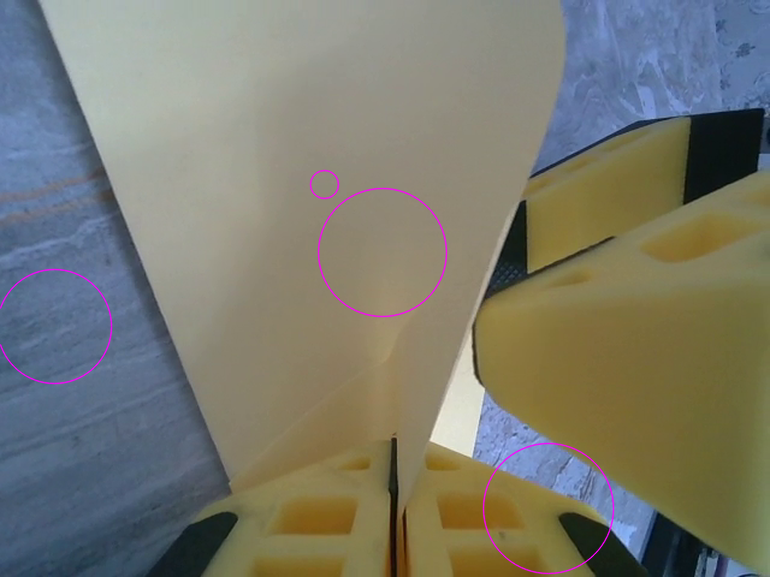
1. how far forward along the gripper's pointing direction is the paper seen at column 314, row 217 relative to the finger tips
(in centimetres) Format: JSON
{"answer_cm": 2.2}
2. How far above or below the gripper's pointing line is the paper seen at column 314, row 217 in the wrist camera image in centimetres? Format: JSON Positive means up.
{"up_cm": 4.4}
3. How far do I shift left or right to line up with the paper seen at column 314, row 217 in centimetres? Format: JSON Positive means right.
{"right_cm": -1.7}
